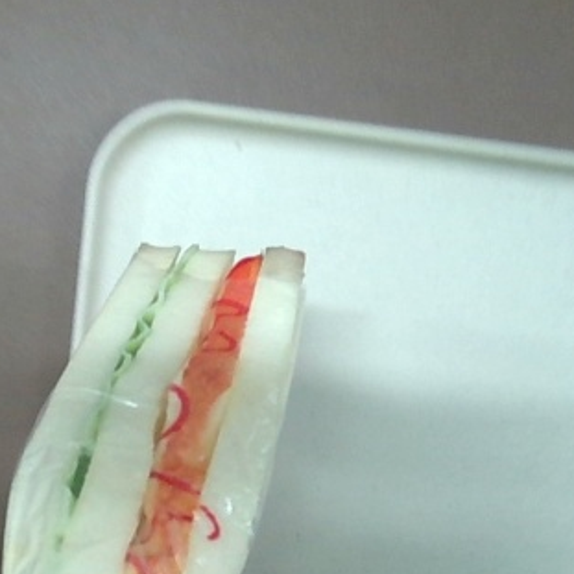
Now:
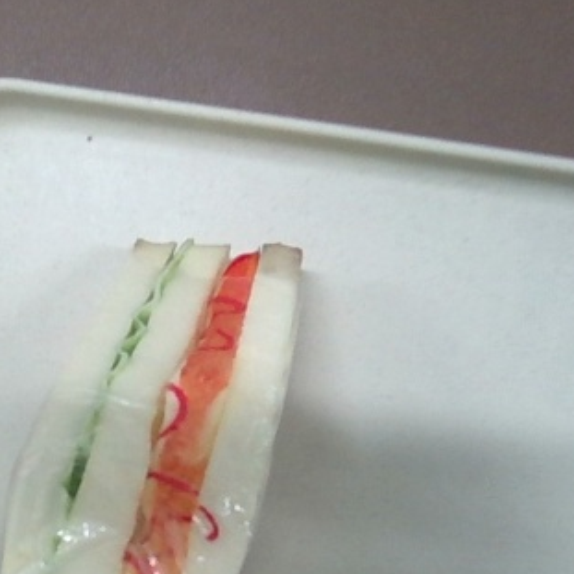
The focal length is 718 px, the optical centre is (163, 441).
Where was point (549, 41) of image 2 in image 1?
out of view
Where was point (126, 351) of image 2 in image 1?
moved
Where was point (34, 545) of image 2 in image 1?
moved
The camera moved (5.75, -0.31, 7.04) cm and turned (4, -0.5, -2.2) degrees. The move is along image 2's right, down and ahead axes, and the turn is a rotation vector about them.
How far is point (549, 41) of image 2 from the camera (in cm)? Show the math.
In image 1: out of view, so can't triangulate
Depth ≈ 19.7 cm
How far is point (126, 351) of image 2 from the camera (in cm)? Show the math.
In image 1: it moved, so can't triangulate
Depth ≈ 17.9 cm
